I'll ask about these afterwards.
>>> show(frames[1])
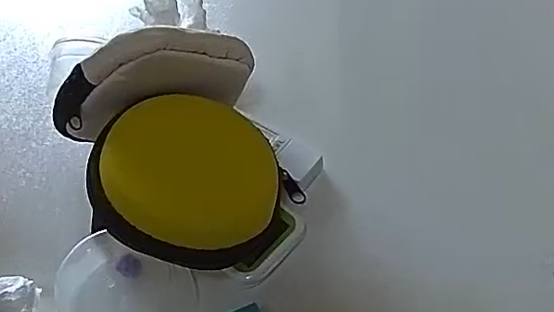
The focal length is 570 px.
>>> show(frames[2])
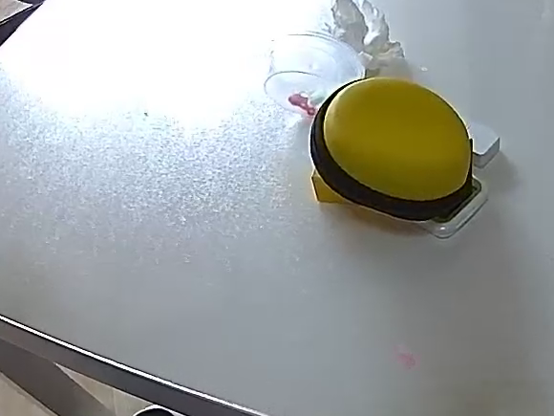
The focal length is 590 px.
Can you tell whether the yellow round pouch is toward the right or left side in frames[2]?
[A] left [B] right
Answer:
B
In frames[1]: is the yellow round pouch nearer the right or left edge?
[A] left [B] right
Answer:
A
